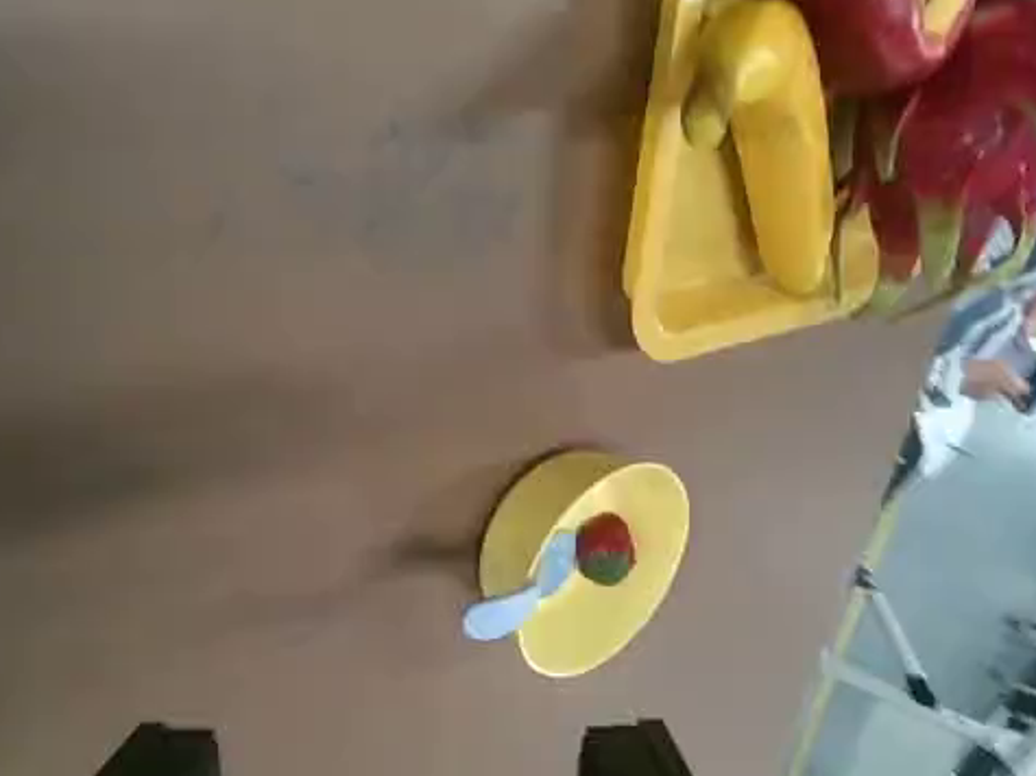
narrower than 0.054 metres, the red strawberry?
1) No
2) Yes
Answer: 2
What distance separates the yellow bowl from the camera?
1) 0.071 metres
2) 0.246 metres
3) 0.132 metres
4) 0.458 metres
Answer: 4
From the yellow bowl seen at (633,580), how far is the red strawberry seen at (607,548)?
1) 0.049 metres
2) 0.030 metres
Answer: 2
